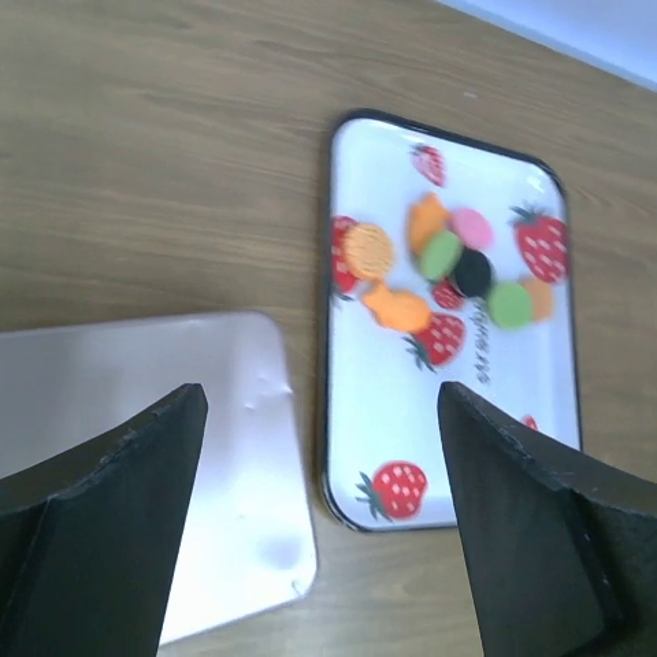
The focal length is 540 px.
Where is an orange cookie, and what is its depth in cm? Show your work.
Position in the image: (401, 311)
Edges: (363, 296), (431, 322)
Apparent size = sqrt((431 - 363)^2 + (322 - 296)^2) = 73 px
True size: about 6.4 cm
Depth = focal length * true size / apparent size = 540 * 6.4 / 73 = 47.3 cm
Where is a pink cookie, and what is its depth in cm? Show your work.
Position in the image: (472, 226)
Edges: (457, 210), (487, 247)
Apparent size = sqrt((487 - 457)^2 + (247 - 210)^2) = 48 px
True size: about 4.4 cm
Depth = focal length * true size / apparent size = 540 * 4.4 / 48 = 49.5 cm
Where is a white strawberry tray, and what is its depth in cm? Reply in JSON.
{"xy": [383, 471], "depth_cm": 42.8}
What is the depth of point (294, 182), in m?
0.444
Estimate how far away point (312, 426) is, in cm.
41.2
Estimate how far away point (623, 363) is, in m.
0.566
